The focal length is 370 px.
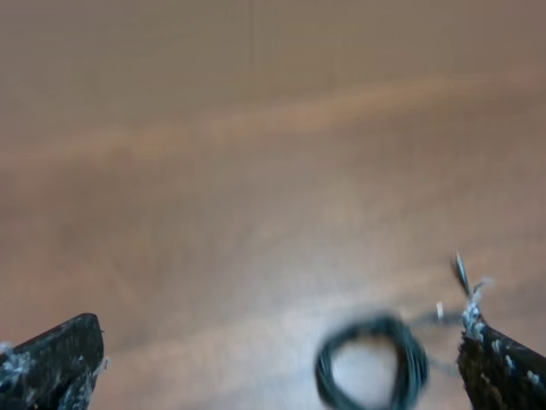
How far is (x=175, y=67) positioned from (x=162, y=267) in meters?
0.305

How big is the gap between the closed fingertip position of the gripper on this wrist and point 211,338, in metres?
0.353

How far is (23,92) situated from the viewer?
535mm

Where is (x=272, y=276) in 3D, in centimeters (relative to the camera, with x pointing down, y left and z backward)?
(8.8, 0.0, -46.1)

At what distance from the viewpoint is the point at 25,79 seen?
518mm

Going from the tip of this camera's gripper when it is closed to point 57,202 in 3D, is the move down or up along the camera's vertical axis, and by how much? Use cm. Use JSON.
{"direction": "up", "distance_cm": 3.8}

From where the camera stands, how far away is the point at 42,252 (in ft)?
1.537

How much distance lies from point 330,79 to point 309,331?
0.441 meters

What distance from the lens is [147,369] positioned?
1.318ft

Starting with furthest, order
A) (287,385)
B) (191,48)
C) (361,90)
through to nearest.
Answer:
1. (361,90)
2. (191,48)
3. (287,385)

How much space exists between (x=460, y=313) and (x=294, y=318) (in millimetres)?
204

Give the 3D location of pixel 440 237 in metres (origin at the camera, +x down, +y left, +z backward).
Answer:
(0.044, -0.230, -0.496)

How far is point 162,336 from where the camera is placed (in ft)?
1.378

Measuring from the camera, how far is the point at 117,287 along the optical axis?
448 mm

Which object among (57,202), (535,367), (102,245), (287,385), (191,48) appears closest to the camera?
(535,367)

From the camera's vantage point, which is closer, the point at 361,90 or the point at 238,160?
the point at 238,160

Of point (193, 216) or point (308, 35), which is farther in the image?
point (308, 35)

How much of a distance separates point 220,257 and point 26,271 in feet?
0.764

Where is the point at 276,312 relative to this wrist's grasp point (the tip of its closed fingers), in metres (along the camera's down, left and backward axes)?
(0.093, -0.003, -0.343)

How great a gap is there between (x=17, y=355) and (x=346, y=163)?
521 millimetres

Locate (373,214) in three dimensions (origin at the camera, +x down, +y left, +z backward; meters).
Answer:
(0.013, -0.141, -0.512)

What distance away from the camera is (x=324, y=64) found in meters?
0.641

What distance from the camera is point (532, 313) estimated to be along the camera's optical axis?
1.456 feet

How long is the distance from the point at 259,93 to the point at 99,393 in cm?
48.1

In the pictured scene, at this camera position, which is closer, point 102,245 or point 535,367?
point 535,367

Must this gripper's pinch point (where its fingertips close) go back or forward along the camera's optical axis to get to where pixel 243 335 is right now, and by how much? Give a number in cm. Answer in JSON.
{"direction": "forward", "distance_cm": 32.8}

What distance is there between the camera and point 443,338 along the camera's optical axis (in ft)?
1.397
